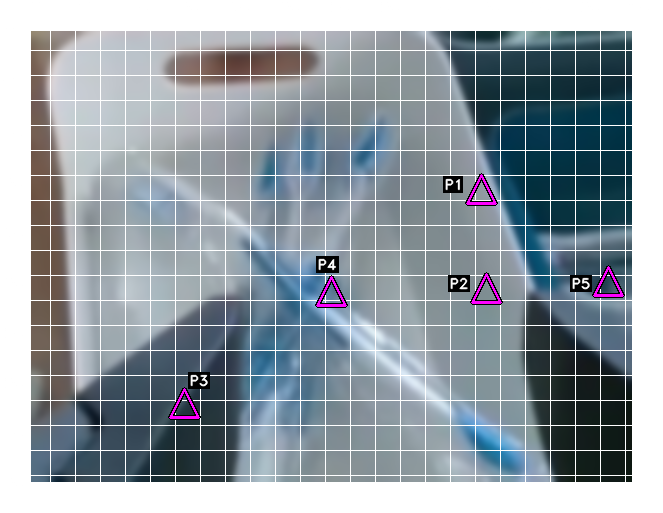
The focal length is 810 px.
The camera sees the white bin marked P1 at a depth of 26.3 cm.
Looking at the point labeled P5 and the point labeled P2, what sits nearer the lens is the point labeled P2.
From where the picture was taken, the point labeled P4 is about 28.6 cm away.
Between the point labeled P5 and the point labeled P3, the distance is 27.4 cm.
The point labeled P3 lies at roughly 7.5 cm from the camera.
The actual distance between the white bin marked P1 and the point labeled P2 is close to 3.2 cm.
